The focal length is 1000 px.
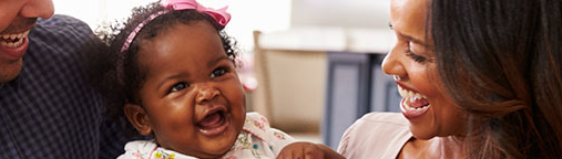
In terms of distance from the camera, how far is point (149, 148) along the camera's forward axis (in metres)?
1.57

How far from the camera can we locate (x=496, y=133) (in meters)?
1.32

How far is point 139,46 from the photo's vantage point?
62.4 inches

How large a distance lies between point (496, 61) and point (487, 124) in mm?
107

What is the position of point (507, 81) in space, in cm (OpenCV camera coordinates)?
(29, 0, 128)

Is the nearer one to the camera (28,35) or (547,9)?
(547,9)

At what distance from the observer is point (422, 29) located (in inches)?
50.8

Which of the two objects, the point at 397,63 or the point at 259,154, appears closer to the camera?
the point at 397,63

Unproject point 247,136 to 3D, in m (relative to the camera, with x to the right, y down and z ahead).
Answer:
(-0.05, 0.09, 1.63)

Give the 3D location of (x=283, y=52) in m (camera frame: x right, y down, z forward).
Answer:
(0.01, -0.10, 3.77)

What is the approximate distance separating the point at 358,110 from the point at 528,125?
2147 millimetres

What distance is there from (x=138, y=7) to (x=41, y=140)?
293 mm

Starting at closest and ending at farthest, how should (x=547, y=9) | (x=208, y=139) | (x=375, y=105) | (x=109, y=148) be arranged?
(x=547, y=9), (x=208, y=139), (x=109, y=148), (x=375, y=105)

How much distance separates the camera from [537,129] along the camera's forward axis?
1.31 meters

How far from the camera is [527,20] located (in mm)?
1256

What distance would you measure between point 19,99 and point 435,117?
0.77m

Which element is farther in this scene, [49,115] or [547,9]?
[49,115]

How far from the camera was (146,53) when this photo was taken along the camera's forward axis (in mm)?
1571

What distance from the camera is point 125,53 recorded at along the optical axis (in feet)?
5.27

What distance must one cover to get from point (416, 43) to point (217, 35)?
0.41m

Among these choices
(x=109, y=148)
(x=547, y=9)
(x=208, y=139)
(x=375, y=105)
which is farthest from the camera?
(x=375, y=105)

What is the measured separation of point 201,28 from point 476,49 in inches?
19.4

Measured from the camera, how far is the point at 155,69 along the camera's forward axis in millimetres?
1557
